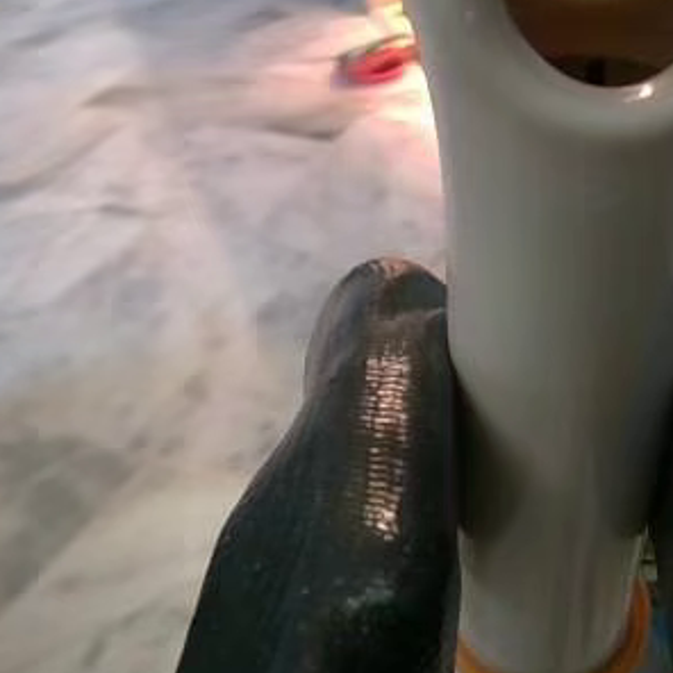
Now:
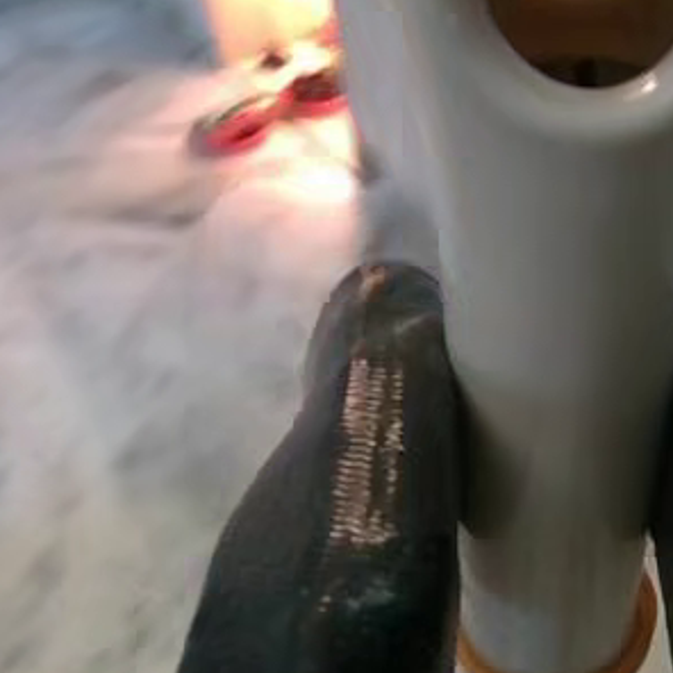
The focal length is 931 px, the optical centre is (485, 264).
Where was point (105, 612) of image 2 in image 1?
[242, 425]
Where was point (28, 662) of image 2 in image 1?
[179, 453]
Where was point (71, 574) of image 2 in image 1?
[217, 394]
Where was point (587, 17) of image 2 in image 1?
on the gripper
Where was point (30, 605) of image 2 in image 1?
[183, 413]
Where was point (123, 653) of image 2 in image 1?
[255, 456]
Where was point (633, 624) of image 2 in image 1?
on the gripper
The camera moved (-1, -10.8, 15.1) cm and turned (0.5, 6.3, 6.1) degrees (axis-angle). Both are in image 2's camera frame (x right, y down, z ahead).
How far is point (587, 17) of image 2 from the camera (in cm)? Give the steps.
Same point in image 1: it moves with the camera, so can't triangulate
Estimated depth ≈ 6.0 cm
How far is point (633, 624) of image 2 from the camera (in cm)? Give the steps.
Same point in image 1: it moves with the camera, so can't triangulate
Estimated depth ≈ 9.9 cm
